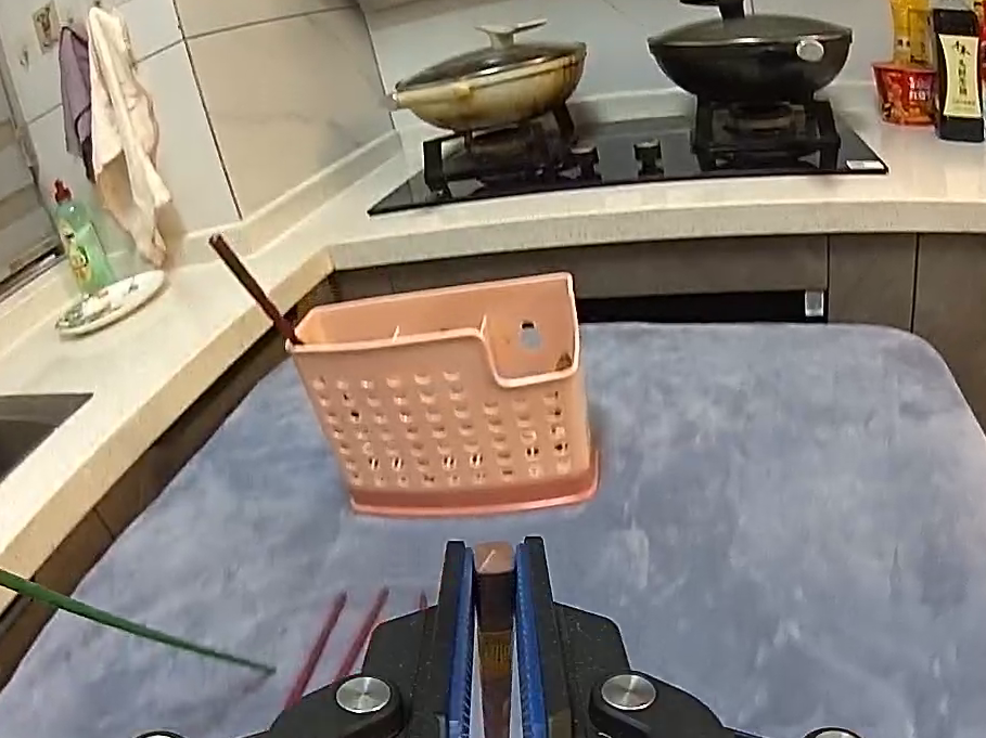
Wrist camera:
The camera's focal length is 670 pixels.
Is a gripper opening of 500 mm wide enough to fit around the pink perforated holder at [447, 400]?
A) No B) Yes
B) Yes
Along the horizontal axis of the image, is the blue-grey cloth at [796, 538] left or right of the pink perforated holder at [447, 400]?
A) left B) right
B) right
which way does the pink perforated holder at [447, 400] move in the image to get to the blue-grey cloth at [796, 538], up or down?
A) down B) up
A) down
